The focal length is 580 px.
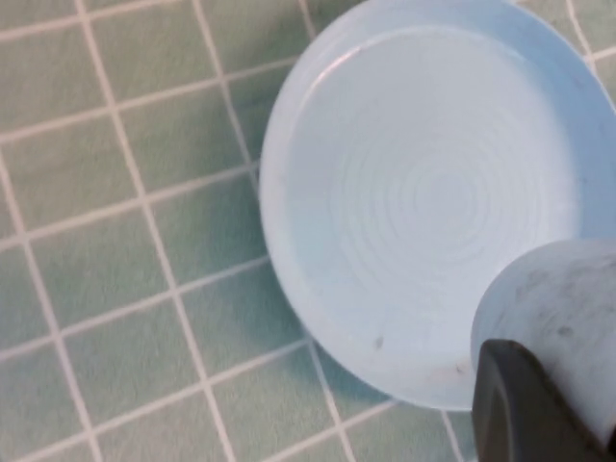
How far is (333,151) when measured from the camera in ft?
0.969

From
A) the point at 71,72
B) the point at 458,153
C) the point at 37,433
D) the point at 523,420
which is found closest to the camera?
the point at 523,420

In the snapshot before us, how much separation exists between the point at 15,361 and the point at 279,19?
0.671 ft

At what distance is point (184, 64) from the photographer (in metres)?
0.286

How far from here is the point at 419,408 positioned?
0.291 metres

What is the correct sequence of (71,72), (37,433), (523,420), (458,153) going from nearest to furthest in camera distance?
(523,420), (37,433), (71,72), (458,153)

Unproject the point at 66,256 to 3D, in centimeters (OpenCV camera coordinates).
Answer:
(-10.7, 0.9, 26.0)

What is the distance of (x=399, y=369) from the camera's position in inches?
11.26

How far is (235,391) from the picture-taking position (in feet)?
0.884

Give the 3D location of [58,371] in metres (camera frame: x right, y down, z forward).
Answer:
(-0.107, 0.057, 0.252)

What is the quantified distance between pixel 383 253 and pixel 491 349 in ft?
0.609

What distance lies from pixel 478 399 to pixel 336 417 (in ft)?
0.561

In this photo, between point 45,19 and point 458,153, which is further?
point 458,153

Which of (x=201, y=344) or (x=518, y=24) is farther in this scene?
(x=518, y=24)

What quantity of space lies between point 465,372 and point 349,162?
120mm

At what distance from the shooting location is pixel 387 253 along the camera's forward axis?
296mm

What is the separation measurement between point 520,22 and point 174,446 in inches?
10.89

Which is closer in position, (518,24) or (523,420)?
(523,420)

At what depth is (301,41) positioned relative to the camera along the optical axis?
305 mm

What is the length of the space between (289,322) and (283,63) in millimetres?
132

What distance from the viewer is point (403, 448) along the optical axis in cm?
28.5

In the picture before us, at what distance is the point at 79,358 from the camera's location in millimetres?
255

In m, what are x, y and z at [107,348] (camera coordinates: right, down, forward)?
(-0.089, 0.049, 0.258)
